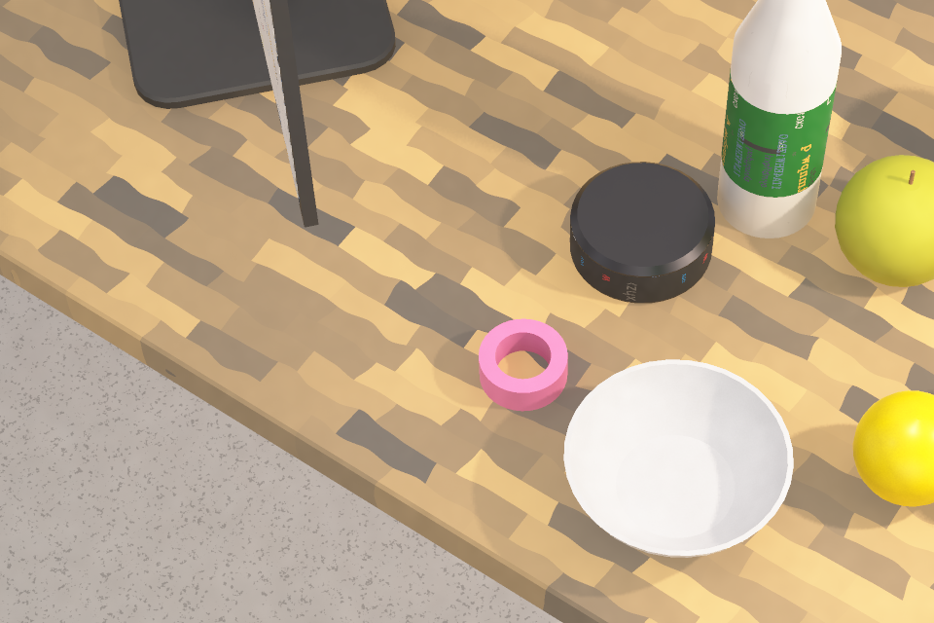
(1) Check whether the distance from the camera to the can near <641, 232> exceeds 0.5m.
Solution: yes
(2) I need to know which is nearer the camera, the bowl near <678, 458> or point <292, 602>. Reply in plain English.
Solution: Weighing the bowl near <678, 458> against point <292, 602> for camera distance, the nearer is the bowl near <678, 458>.
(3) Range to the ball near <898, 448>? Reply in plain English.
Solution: The estimated depth of the ball near <898, 448> from the camera is 1.15m.
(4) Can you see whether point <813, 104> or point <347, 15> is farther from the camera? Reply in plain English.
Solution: As for point <813, 104> and point <347, 15>, the farther away is point <347, 15>.
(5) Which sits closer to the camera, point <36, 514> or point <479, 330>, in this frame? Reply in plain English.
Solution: In the comparison between point <36, 514> and point <479, 330>, the closer to the camera is point <479, 330>.
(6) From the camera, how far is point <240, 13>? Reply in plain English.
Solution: The picture puts point <240, 13> at a depth of 1.41m.
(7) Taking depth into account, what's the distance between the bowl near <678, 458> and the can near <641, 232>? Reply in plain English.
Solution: Measured in 3D, the distance from the bowl near <678, 458> to the can near <641, 232> is 0.14m.
